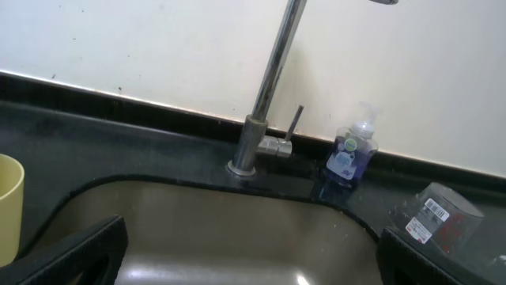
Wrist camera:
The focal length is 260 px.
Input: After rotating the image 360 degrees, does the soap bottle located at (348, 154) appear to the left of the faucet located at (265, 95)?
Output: No.
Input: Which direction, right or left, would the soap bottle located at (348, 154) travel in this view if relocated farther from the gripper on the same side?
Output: Right.
